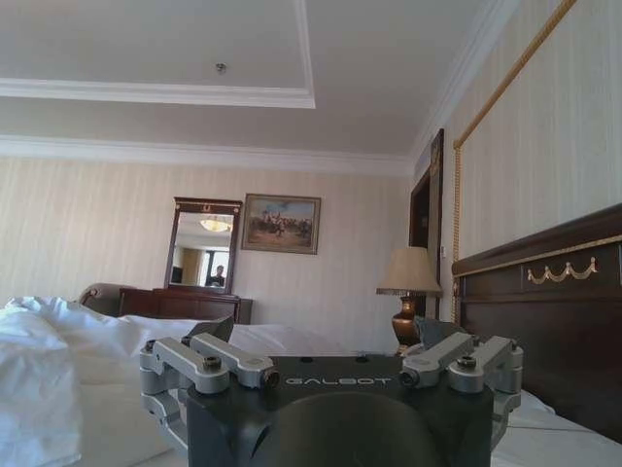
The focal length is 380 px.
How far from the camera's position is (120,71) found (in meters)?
3.033

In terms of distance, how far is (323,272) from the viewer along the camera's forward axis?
385.6cm

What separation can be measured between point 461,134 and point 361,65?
0.811 m

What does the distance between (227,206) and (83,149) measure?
1.874 m

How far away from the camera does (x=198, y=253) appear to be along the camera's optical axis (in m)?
3.957

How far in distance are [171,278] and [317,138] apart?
206.0cm

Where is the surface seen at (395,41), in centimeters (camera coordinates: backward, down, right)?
(-228.7, -117.6, 53.5)

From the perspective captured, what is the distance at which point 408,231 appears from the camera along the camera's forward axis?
151.83 inches

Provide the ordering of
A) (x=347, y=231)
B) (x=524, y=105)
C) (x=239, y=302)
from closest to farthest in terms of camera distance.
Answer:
(x=524, y=105)
(x=239, y=302)
(x=347, y=231)

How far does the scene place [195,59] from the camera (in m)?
2.807

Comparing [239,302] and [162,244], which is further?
[162,244]

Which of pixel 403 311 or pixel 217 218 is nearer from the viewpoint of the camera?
pixel 403 311

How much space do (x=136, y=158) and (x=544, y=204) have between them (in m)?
4.071

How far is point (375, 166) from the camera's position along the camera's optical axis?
400.0 centimetres

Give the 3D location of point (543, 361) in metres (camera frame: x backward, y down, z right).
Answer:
(-1.163, 0.388, 0.732)

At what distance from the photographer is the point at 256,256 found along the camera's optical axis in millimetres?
3941

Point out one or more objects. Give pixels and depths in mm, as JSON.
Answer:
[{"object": "headboard", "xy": [544, 311], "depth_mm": 1175}]

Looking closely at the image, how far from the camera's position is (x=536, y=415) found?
0.918 m
